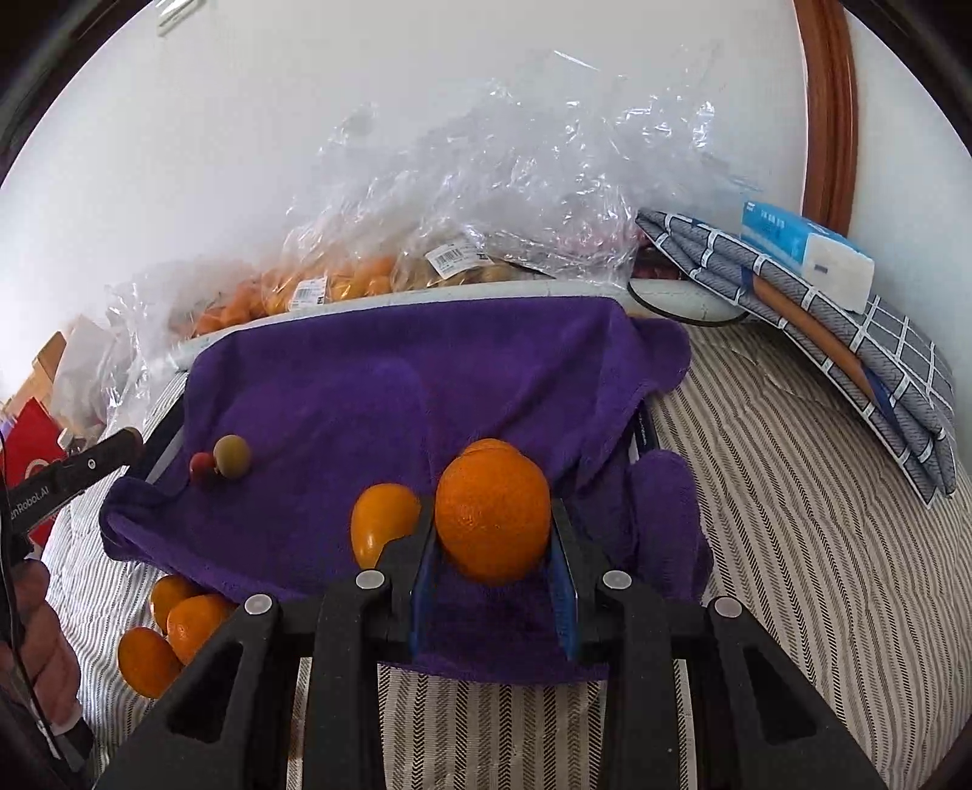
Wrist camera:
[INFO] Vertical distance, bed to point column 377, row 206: 9cm
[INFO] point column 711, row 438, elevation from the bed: 0cm
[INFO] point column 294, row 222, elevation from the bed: 10cm
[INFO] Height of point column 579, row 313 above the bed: 3cm
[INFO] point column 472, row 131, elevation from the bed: 15cm
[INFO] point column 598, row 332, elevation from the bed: 3cm
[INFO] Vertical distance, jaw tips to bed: 3cm
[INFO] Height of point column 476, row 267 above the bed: 3cm
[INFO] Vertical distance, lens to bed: 15cm
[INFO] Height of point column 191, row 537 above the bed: 0cm
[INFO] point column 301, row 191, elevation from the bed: 13cm
